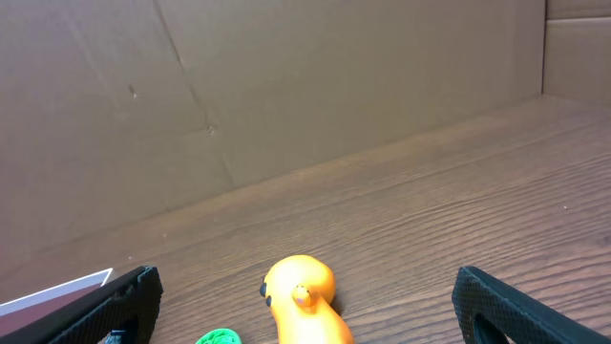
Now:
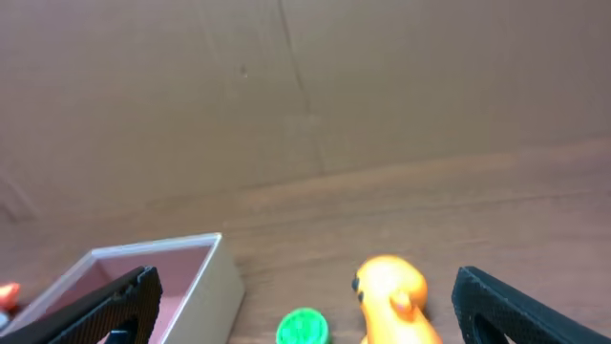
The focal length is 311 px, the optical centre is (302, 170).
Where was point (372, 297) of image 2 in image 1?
[278, 298]
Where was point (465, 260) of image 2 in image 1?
[370, 246]
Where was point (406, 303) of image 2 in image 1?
[304, 295]
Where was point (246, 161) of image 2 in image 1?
[150, 186]
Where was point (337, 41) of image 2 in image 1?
[227, 53]
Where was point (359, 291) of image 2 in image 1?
[267, 296]
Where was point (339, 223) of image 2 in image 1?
[252, 234]
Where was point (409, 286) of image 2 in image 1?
[313, 280]
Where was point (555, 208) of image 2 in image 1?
[438, 185]
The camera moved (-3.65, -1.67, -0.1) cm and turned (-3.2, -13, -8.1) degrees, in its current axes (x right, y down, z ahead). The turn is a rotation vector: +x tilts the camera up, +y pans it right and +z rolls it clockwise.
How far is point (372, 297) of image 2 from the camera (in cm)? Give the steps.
Same point in image 1: (278, 298)
Lens distortion: small
With the camera's turn undone = (278, 298) rotated by (3.2, 13, 8.1) degrees = (332, 279)
Disparity in x = 332 - 372 = -40 px
Pixels from centre = 332 - 302 = 30 px
Depth = (focal length * move right - pixels from centre * move ahead) / disparity = (311 * (-3.65) - 30 * (-0.1)) / (-40) = (-1135.15 - (-3)) / (-40) = -1132.15 / (-40) = 28.3 cm
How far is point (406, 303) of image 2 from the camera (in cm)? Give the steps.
Same point in image 1: (304, 295)
Lens distortion: small
With the camera's turn undone = (304, 295) rotated by (3.2, 13, 8.1) degrees = (358, 282)
Disparity in x = 358 - 406 = -48 px
Pixels from centre = 358 - 302 = 56 px
Depth = (focal length * move right - pixels from centre * move ahead) / disparity = (311 * (-3.65) - 56 * (-0.1)) / (-48) = (-1135.15 - (-5.6)) / (-48) = -1129.55 / (-48) = 23.5 cm
